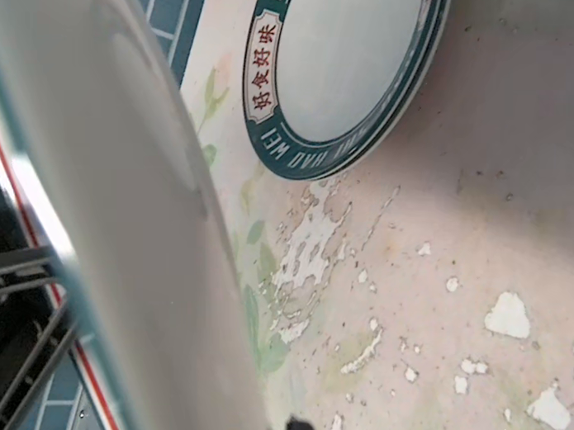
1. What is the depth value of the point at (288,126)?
Somewhere near 0.38 m.
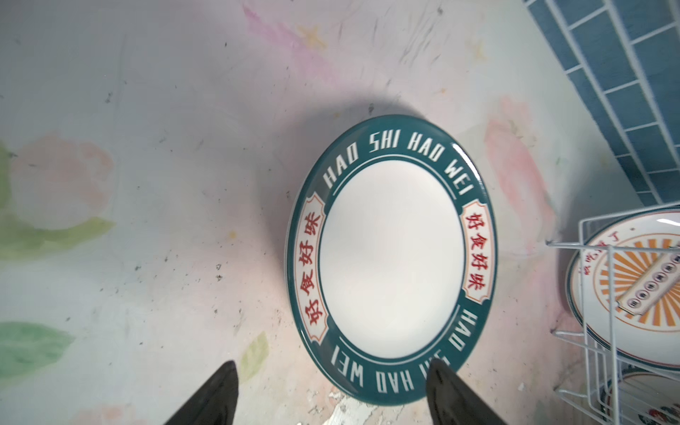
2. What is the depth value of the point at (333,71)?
Somewhere near 0.19 m.
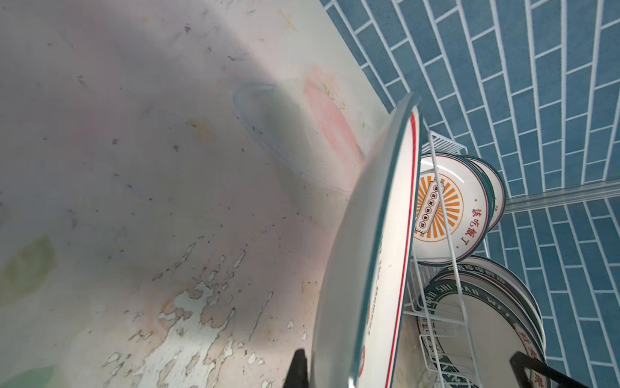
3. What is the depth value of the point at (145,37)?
Somewhere near 0.20 m.
